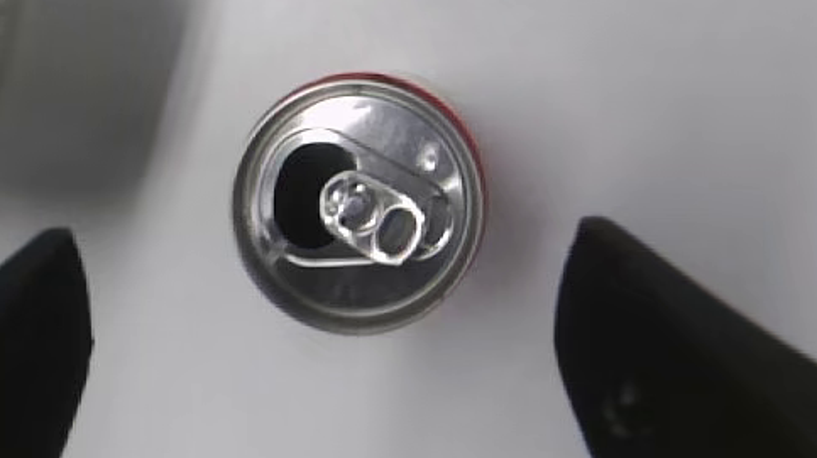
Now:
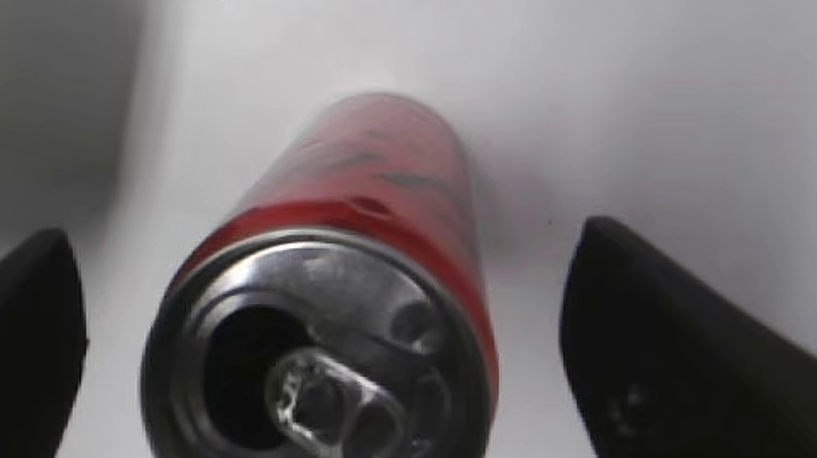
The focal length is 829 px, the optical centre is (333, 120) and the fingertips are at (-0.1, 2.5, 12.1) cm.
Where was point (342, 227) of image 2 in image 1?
[383, 81]
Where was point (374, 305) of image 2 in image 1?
[404, 143]
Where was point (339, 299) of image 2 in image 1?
[377, 137]
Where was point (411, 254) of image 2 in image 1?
[436, 107]
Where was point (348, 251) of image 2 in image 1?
[387, 103]
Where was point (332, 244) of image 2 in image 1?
[375, 97]
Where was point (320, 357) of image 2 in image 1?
[361, 176]
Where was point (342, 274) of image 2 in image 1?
[382, 120]
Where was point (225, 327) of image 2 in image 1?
[291, 160]
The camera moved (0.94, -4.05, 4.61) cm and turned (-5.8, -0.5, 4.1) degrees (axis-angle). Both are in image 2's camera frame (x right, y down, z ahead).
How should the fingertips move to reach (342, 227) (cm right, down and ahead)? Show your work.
Match in image 1: (383, 81)
Lens distortion: small
Corrected for the turn = (383, 81) rotated by (5.8, 0.5, -4.1) degrees = (385, -8)
Shift in y = -8 - 227 = -235 px
Pixels from centre = -8 - 120 = -128 px
Depth = (focal length * move down - pixels from centre * move ahead) / shift = (829 * (-4.05) - (-128) * 4.61) / (-235) = (-3357.45 - (-590.08)) / (-235) = -2767.37 / (-235) = 11.8 cm
Right of the camera = (x - centre x) * depth / focal length = (342 - 333) * 11.8 / 829 = 0.1 cm
Down from the camera = (y - centre y) * depth / focal length = (227 - 120) * 11.8 / 829 = 1.5 cm
From the fingertips = (right, down, depth) - fingertips = (0.1, 1.5, 11.8) - (-0.1, 2.5, 12.1) = (0.2, -1.0, -0.3) cm
Would closing now pinch that exact spot? maybe
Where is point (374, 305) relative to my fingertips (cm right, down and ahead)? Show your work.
Match in image 1: (404, 143)
Lens distortion: small
Corrected for the turn = (404, 143) rotated by (5.8, 0.5, -4.1) degrees = (410, 54)
Shift in y = 54 - 305 = -251 px
Pixels from centre = 54 - 120 = -66 px
Depth = (focal length * move down - pixels from centre * move ahead) / shift = (829 * (-4.05) - (-66) * 4.61) / (-251) = (-3357.45 - (-304.26)) / (-251) = -3053.19 / (-251) = 12.2 cm
Right of the camera = (x - centre x) * depth / focal length = (374 - 333) * 12.2 / 829 = 0.6 cm
Down from the camera = (y - centre y) * depth / focal length = (305 - 120) * 12.2 / 829 = 2.7 cm
From the fingertips = (right, down, depth) - fingertips = (0.6, 2.7, 12.2) - (-0.1, 2.5, 12.1) = (0.7, 0.2, 0.1) cm
Would closing now pinch that exact spot? yes
